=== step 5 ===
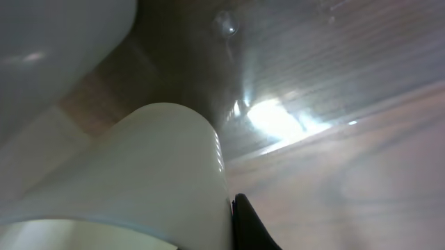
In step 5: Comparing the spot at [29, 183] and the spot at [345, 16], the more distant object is the spot at [29, 183].
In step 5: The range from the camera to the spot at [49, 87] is 123 millimetres.
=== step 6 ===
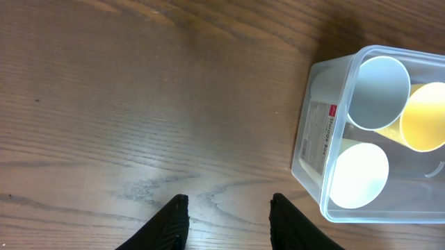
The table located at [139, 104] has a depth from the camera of 272 millimetres.
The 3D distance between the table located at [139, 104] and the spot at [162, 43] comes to 77 millimetres.
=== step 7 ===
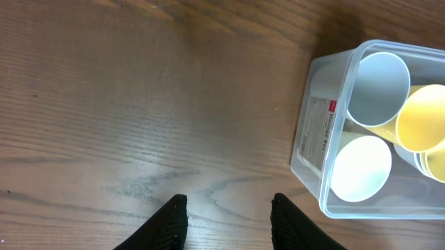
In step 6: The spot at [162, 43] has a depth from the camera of 262 millimetres.
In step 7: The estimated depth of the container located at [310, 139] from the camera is 274 millimetres.
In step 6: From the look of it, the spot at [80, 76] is 253 millimetres from the camera.
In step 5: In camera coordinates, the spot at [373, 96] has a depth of 119 millimetres.
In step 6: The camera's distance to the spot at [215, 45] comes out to 274 millimetres.
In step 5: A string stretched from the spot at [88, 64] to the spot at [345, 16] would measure 125 millimetres.
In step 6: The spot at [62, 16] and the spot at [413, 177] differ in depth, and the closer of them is the spot at [62, 16].
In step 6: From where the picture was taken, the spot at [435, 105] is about 251 millimetres away.
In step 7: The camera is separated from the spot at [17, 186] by 265 millimetres.
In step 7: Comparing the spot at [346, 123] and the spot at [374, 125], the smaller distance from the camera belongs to the spot at [374, 125].
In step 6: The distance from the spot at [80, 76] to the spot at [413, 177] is 519 millimetres.
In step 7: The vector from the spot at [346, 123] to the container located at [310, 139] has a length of 47 millimetres.
